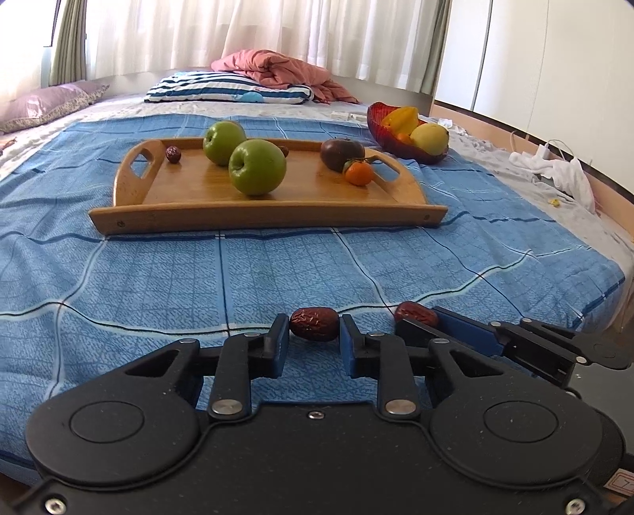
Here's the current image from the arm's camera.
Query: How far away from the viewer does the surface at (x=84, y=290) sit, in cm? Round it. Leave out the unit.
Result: 16
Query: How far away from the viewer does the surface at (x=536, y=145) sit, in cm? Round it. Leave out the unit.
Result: 100
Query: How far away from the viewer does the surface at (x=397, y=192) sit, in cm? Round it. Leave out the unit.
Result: 37
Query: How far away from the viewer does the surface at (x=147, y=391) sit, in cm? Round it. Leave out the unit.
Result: 6
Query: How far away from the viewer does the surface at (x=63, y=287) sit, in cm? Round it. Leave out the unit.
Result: 15
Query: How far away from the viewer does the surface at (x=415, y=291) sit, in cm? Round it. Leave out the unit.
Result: 22
